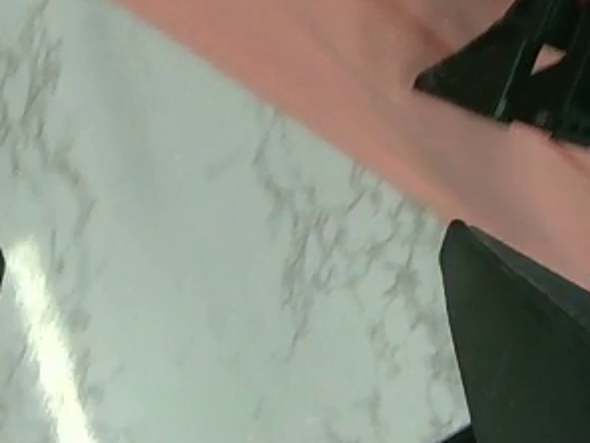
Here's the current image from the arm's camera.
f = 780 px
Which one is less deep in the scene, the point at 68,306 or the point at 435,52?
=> It looks like the point at 68,306 is nearer.
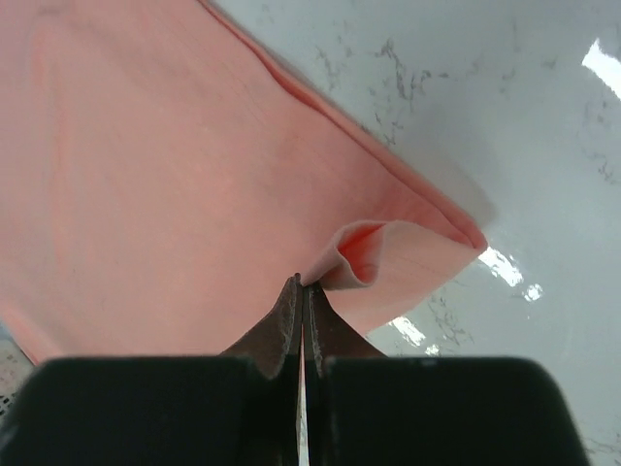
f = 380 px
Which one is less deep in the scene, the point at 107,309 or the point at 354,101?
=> It looks like the point at 354,101 is nearer.
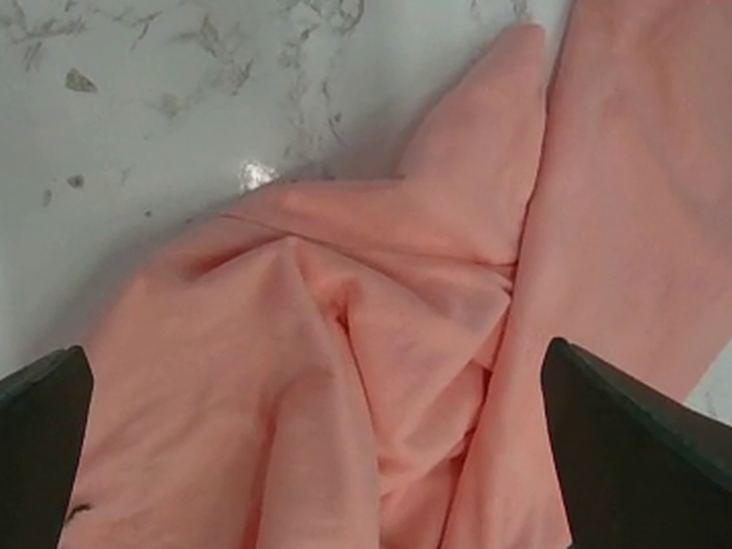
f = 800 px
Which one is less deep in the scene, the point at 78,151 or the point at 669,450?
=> It looks like the point at 669,450 is nearer.
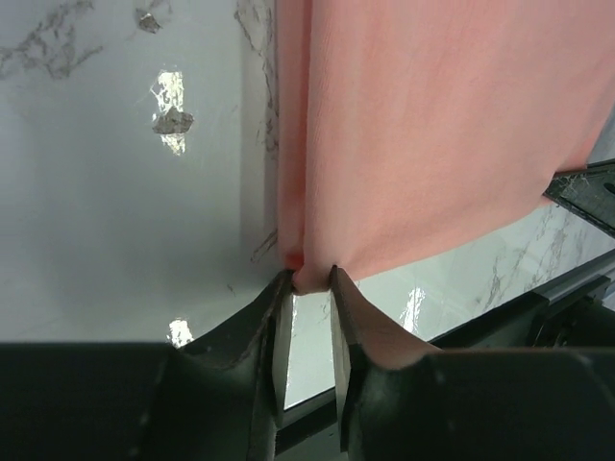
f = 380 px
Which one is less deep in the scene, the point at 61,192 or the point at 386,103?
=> It looks like the point at 61,192 is nearer.
